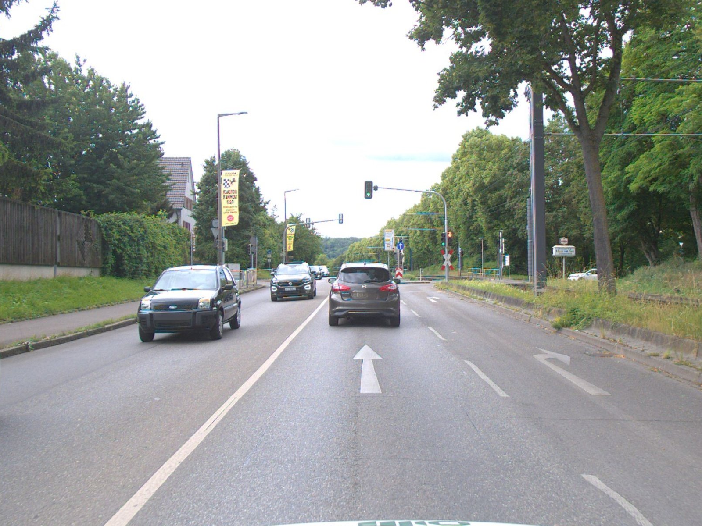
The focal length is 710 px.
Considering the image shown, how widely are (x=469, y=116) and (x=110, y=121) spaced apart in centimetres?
2546

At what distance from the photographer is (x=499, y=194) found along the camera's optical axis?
226 feet

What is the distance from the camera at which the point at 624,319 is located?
14.0 meters

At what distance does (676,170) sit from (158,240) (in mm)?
27153

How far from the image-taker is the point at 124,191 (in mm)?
39959

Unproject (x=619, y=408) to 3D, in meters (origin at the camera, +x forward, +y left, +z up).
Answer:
(7.46, -2.86, -1.48)

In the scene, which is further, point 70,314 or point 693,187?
point 693,187

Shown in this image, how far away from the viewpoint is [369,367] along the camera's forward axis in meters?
10.2

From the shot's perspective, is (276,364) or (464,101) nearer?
(276,364)

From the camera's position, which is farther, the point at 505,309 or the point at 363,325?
the point at 505,309

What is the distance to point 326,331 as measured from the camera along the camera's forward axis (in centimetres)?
1605

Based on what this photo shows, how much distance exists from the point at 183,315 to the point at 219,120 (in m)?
35.2

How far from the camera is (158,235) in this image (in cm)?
3724

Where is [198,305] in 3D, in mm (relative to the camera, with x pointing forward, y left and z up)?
(15106, 3206, -849)

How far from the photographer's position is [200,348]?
1354 centimetres

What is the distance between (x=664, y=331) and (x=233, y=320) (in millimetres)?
9850

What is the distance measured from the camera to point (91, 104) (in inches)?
1473

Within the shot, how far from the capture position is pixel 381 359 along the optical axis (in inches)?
435

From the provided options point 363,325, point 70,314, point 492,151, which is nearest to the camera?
point 363,325

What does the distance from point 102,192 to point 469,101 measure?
2452 cm

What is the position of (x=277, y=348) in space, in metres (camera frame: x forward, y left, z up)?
(12.84, 1.31, -1.47)

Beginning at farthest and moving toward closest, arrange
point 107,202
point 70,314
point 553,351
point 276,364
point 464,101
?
point 107,202 > point 70,314 > point 464,101 > point 553,351 > point 276,364

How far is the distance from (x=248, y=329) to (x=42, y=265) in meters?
12.6
